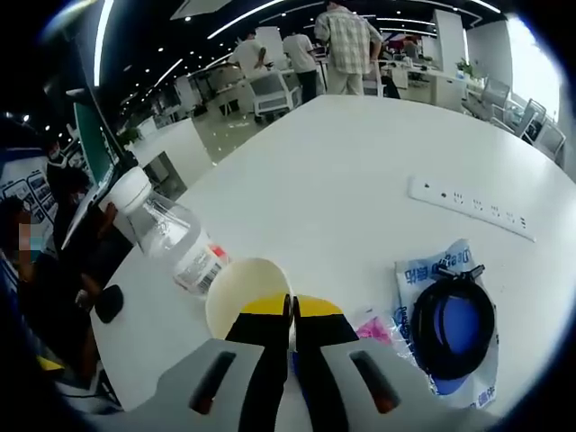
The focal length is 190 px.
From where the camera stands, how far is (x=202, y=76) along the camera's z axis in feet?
13.42

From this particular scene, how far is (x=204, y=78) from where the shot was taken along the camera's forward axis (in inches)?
164.18

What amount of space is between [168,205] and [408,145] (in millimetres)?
433

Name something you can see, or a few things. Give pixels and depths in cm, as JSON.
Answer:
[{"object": "paper cup", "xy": [247, 292], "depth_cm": 13.0}, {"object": "bottle", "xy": [166, 234], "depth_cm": 11.2}]

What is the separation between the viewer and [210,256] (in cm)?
14.2

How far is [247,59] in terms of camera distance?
190.4 cm

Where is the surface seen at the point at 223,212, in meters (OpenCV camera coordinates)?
(-0.118, 0.001, 0.320)

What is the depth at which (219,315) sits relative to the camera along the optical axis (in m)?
0.12

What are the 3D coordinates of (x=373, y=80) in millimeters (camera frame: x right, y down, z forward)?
(895, -1436, 1563)

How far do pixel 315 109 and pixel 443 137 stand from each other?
1.446 feet

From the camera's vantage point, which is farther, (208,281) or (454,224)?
(454,224)

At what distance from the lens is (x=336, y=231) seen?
0.784 ft

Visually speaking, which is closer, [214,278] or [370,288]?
[214,278]

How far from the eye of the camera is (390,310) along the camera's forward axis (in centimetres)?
15.3

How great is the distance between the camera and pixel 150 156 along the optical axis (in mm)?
1272

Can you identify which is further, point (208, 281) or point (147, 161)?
point (147, 161)

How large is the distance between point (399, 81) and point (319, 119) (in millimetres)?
4338

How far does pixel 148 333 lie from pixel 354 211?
354 mm
